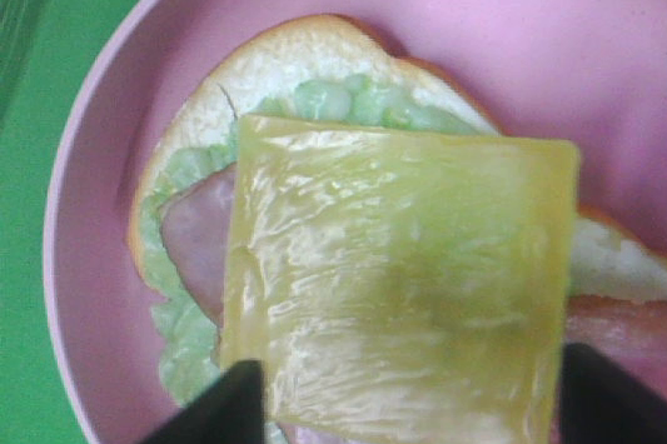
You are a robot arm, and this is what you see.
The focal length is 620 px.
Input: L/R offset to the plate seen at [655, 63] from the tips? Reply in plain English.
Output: In the left-right direction, the plate seen at [655, 63] is displaced from the claw by 6.6 centimetres to the right.
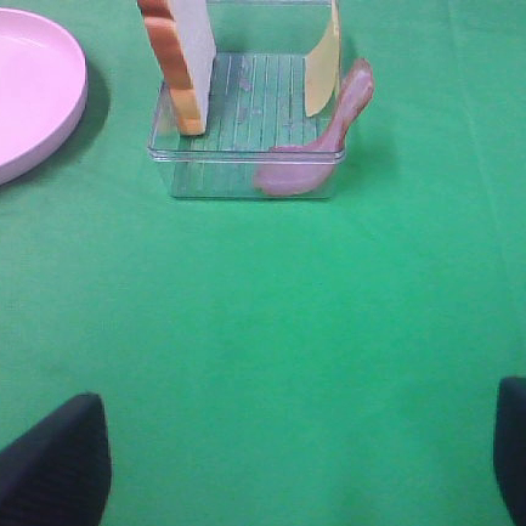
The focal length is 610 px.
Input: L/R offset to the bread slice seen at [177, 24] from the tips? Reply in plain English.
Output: In the left-right direction, the bread slice seen at [177, 24] is displaced from the claw by 6.8 centimetres to the left.
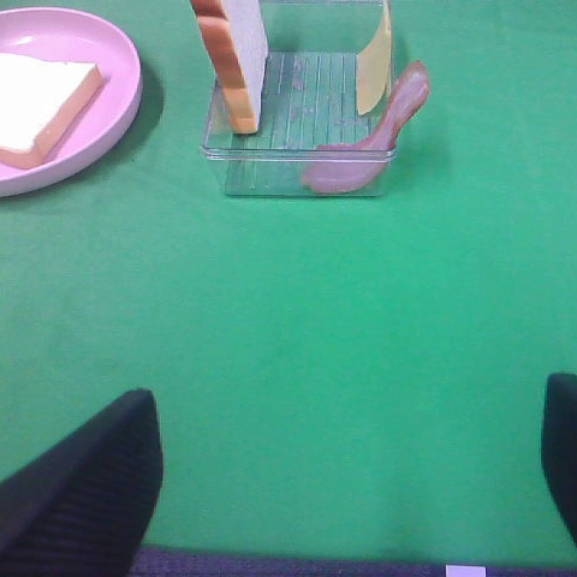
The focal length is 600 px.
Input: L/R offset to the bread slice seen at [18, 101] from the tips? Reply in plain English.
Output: In the left-right direction, the bread slice seen at [18, 101] is displaced from the claw by 23.5 centimetres to the left.
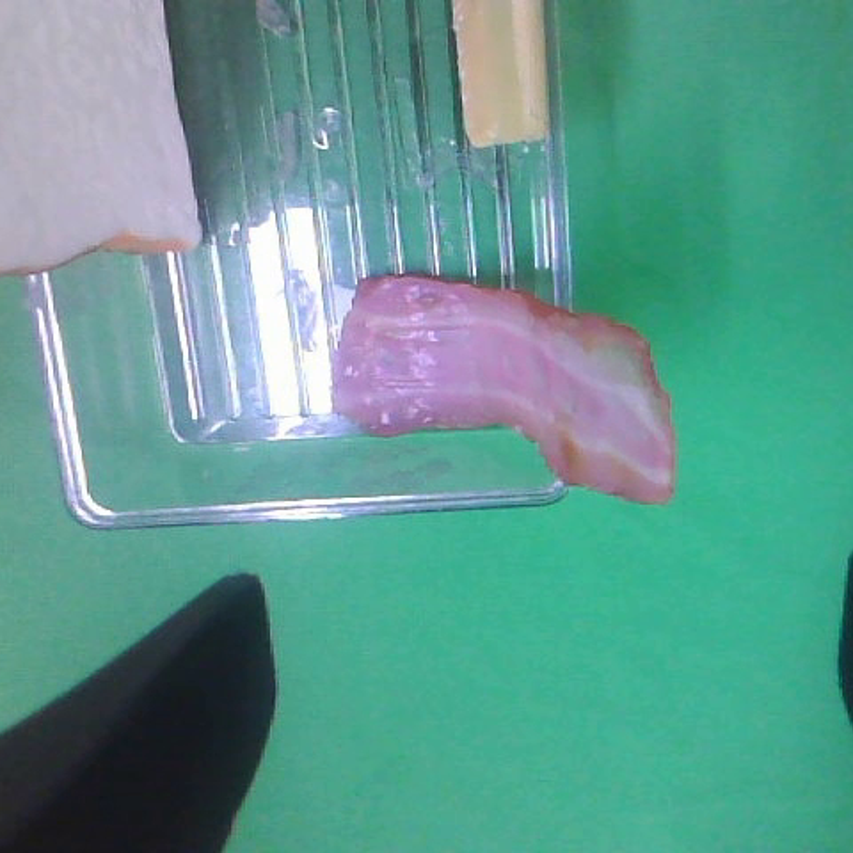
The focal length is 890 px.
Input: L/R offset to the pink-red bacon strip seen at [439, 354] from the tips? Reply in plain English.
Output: In the left-right direction, the pink-red bacon strip seen at [439, 354] is displaced from the claw by 2.6 centimetres to the left.
